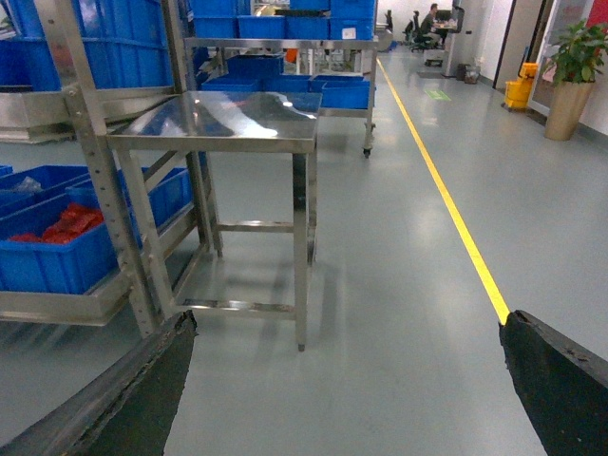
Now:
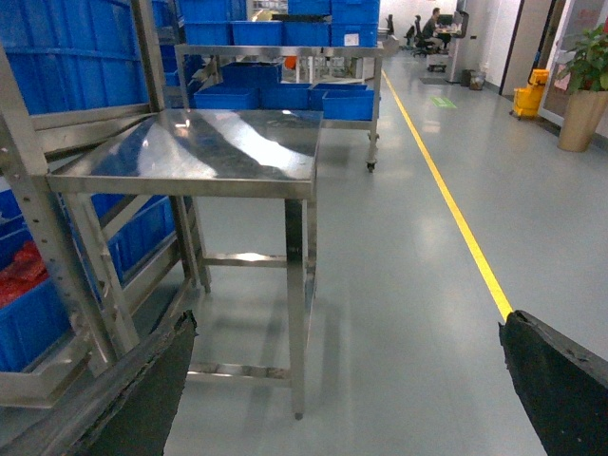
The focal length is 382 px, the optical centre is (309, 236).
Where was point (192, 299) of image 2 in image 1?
[206, 262]
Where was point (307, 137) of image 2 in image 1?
[309, 112]
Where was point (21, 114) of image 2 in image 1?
[91, 86]
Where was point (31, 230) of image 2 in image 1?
[93, 181]
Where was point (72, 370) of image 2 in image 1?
[118, 300]
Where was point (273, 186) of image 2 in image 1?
[282, 143]
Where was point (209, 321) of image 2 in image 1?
[222, 279]
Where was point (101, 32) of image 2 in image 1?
[137, 24]
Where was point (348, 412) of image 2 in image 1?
[343, 346]
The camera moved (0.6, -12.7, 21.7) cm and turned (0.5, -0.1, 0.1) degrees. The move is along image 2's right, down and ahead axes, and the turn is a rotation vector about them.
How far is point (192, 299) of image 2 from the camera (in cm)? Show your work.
In image 1: (206, 262)
Lens distortion: small
Without the rotation = (206, 262) rotated by (-0.5, 0.1, -0.1) degrees = (207, 266)
Disparity in y = 266 − 299 = -33 px
Pixels from centre = 266 − 236 = 30 px
Depth = (focal length × move down − pixels from centre × move ahead) / disparity = (382 × (-12.7) − 30 × 21.7) / (-33) = (-4851.4 − 651) / (-33) = -5502.4 / (-33) = 166.7 cm
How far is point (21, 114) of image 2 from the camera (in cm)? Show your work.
In image 1: (91, 86)
Lens distortion: small
Without the rotation = (91, 86) rotated by (-0.5, 0.1, -0.1) degrees = (92, 90)
Disparity in x = 92 − 21 = 71 px
Pixels from centre = 92 − 309 = -217 px
Depth = (focal length × move right − pixels from centre × move ahead) / disparity = (382 × 0.6 − (-217) × 21.7) / 71 = (229.2 − (-4708.9)) / 71 = 4938.1 / 71 = 69.6 cm
